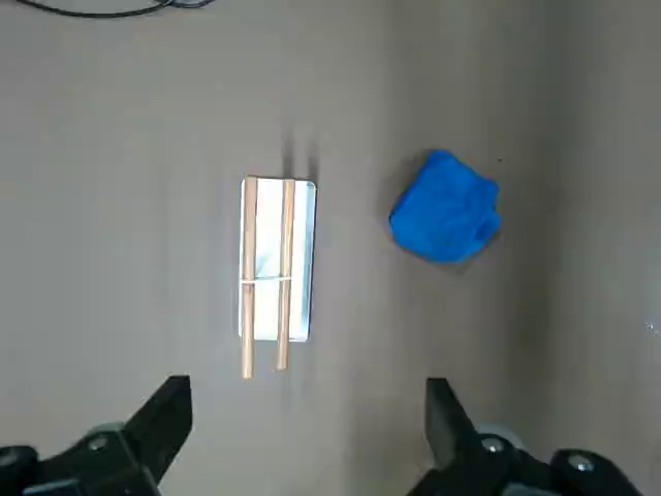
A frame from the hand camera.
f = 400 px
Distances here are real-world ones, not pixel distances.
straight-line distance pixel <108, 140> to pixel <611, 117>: 0.719 metres
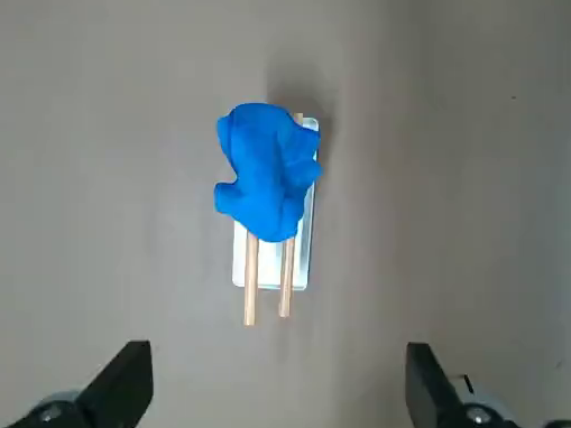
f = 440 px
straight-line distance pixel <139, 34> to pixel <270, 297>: 0.401 metres
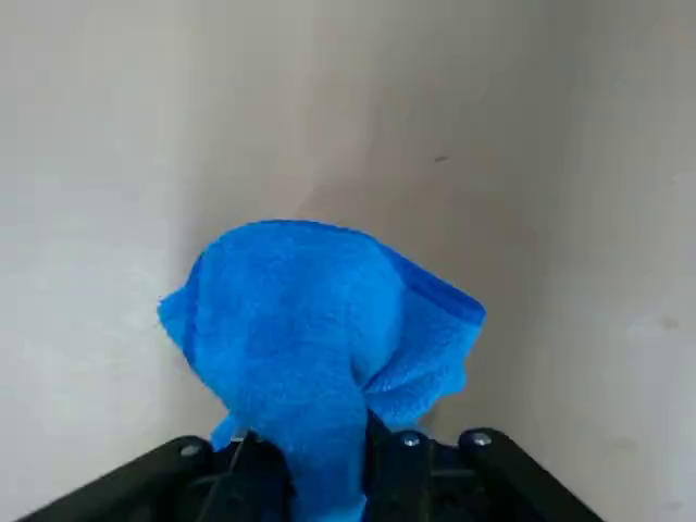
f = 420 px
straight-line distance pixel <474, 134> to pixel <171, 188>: 0.182 metres
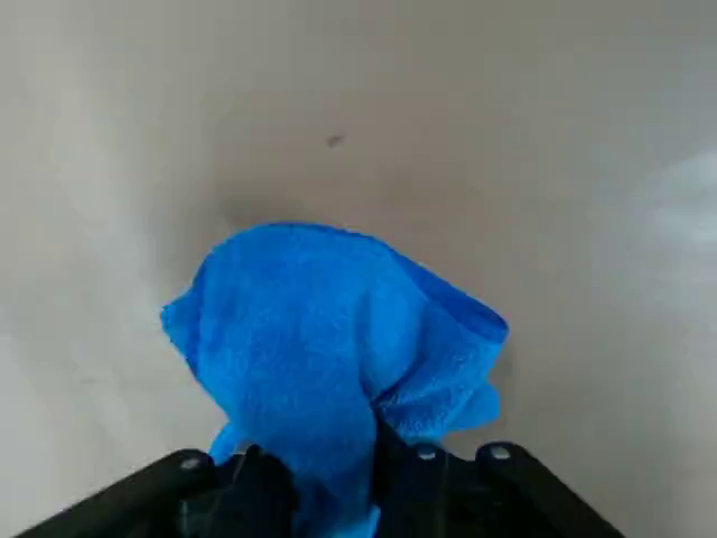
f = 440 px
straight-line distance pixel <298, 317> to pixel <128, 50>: 0.117 metres
